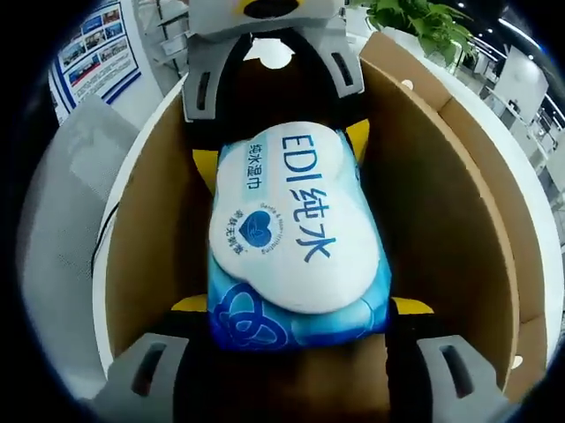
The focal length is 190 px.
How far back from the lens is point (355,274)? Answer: About 67 millimetres
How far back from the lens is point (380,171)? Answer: About 128 millimetres
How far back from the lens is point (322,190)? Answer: About 85 millimetres
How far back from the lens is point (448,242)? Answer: About 69 millimetres
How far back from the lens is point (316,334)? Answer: About 64 millimetres
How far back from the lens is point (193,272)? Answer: About 108 millimetres
